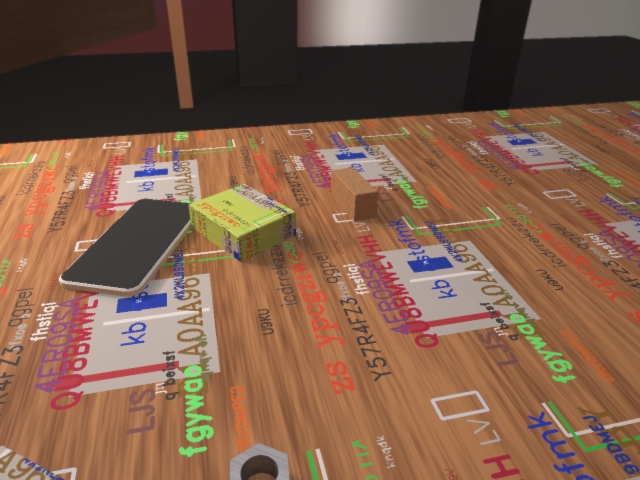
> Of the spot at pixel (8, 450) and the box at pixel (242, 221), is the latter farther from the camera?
yes
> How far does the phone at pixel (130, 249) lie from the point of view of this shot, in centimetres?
48
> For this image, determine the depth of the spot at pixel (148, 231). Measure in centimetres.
51
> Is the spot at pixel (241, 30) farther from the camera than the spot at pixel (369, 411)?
yes
